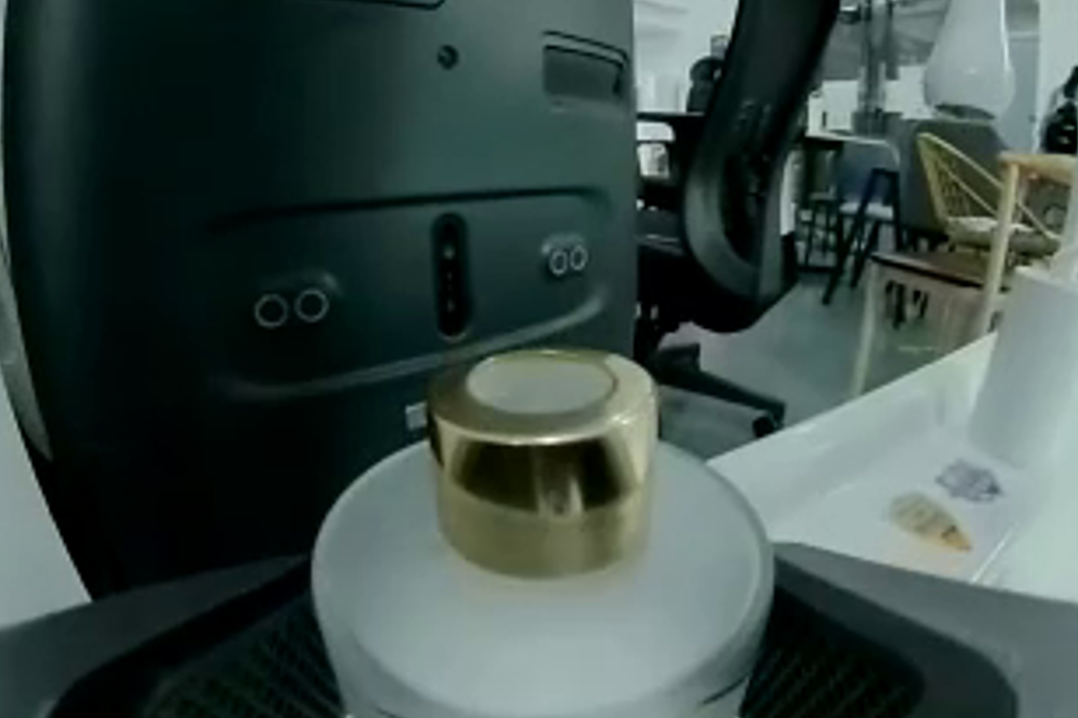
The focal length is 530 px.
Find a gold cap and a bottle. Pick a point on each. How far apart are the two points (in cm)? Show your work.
Gold cap: at (544, 443), depth: about 5.4 cm
Bottle: at (544, 590), depth: about 5.8 cm
Gap across the image: about 2.0 cm
Depth gap = 5.8 - 5.4 = 0.4 cm
Distance = sqrt(gap across the image^2 + depth gap^2) = sqrt(2.0^2 + 0.4^2) = 2.0 cm
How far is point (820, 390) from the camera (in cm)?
142.0
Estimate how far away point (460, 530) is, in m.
0.060
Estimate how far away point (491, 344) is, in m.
0.419
